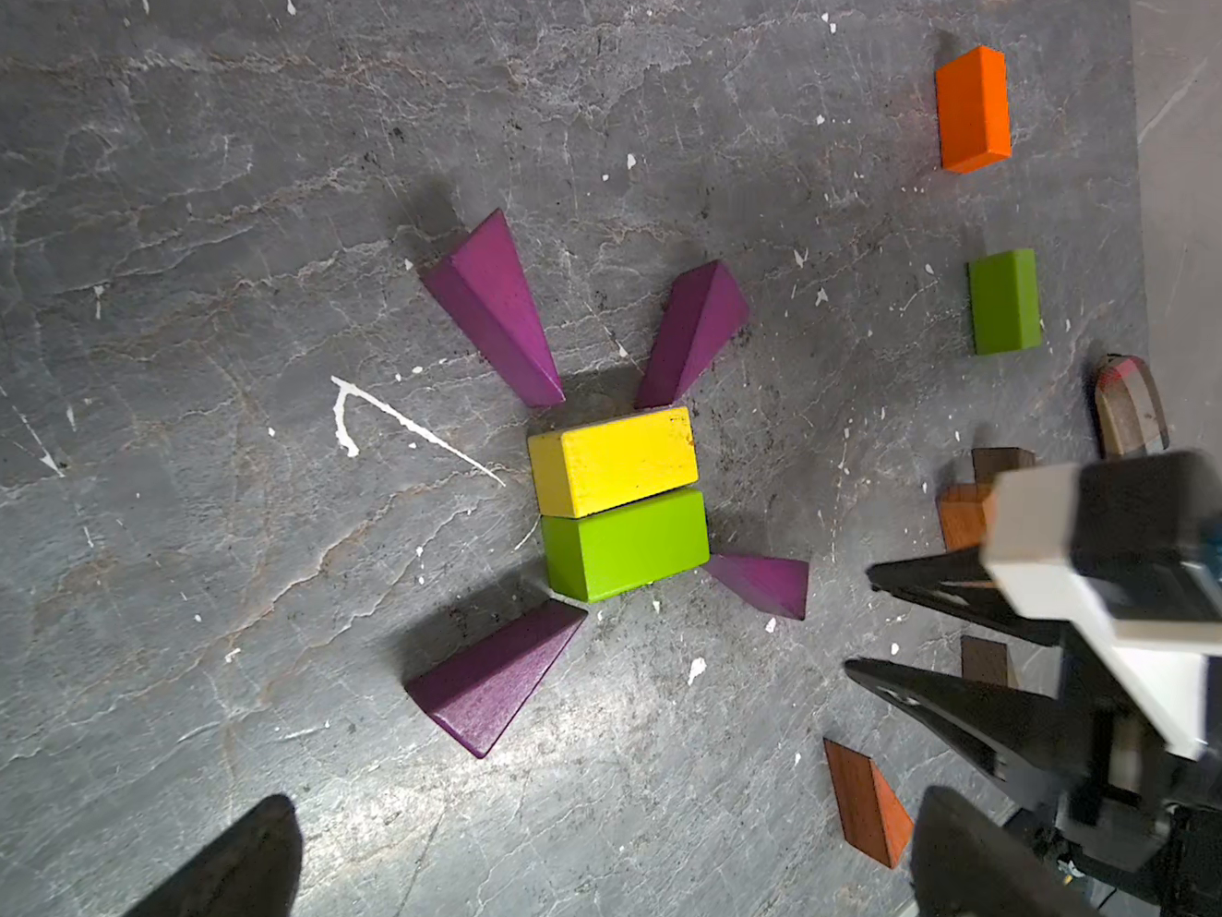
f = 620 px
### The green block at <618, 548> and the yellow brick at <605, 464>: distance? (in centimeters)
2.9 centimeters

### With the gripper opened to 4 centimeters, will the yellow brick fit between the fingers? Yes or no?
yes

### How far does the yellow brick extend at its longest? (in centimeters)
6.4 centimeters

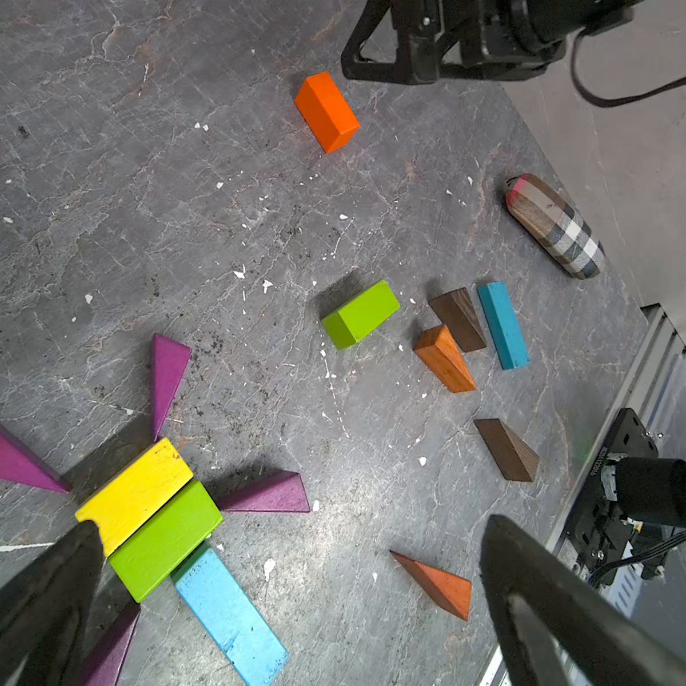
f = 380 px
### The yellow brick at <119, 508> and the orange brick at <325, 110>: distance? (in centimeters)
34.1 centimeters

